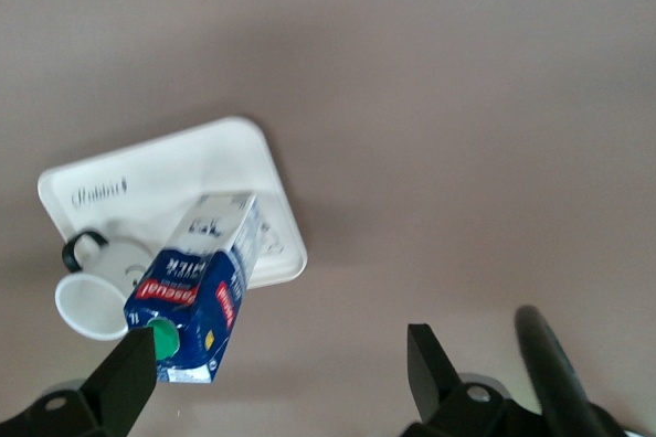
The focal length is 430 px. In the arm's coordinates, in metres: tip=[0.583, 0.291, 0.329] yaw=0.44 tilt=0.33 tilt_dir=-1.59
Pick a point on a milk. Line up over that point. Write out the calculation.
Milk: at (202, 290)
Where the gripper would land: (342, 109)
Error right in the image ≈ -0.106 m
Error up in the image ≈ -0.119 m
Image right, in the arm's axes = (cos(yaw), sin(yaw)) = (cos(0.44), sin(0.44)) = (0.905, 0.426)
Image up, in the arm's axes = (-sin(yaw), cos(yaw)) = (-0.426, 0.905)
Move = error right × image right + error up × image up = -0.106 × (0.905, 0.426) + (-0.119) × (-0.426, 0.905) = (-0.045, -0.153) m
New position = tip + move = (0.583, 0.291) + (-0.045, -0.153) = (0.538, 0.138) m
Length of the move = √((-0.045)² + (-0.153)²) = 0.159 m
Lined up to begin with (within 0.02 m)? 0.159 ≥ 0.02, so no
